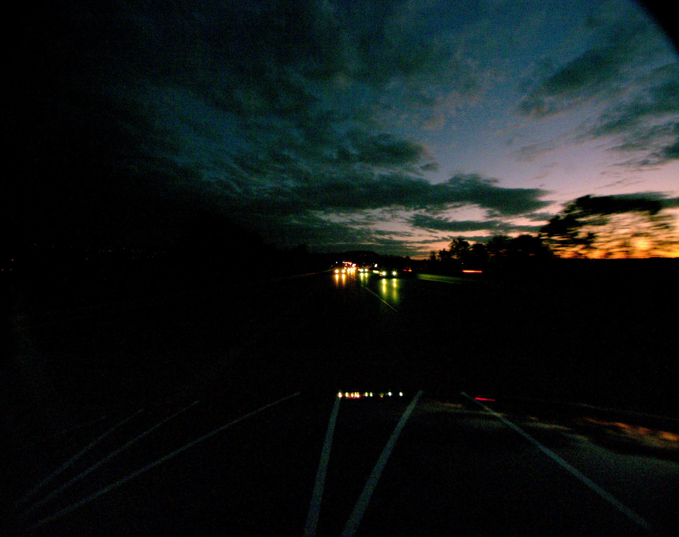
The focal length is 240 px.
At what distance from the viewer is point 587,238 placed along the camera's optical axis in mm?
31381

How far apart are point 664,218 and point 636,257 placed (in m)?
4.46

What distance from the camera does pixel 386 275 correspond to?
1473 inches

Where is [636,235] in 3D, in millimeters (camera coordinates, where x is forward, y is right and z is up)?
(25566, 31697, 3855)

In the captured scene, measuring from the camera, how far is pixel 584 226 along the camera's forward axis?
2956 cm

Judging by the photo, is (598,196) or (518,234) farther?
(518,234)

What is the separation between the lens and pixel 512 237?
46487 mm

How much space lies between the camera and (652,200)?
25612mm

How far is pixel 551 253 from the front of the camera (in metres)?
35.9

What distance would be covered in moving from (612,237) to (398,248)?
2713 cm

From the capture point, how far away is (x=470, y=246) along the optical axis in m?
63.2

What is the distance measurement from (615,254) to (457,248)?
39689mm

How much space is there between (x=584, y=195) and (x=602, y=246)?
6.95 meters

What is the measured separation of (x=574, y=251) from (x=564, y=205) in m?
8.98

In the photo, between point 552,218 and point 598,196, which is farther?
point 552,218

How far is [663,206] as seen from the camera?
79.7ft

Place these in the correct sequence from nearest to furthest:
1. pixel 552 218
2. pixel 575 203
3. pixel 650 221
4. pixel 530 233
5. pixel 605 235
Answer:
pixel 650 221 → pixel 605 235 → pixel 575 203 → pixel 552 218 → pixel 530 233

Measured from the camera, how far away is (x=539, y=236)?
40.6 metres

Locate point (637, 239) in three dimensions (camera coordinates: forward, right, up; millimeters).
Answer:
(27906, 34709, 3685)

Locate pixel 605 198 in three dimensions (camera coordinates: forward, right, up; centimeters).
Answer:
(2785, 3095, 844)

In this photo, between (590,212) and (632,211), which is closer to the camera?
(632,211)

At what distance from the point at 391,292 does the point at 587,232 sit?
38.9 meters

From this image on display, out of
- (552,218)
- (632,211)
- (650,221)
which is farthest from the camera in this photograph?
(552,218)
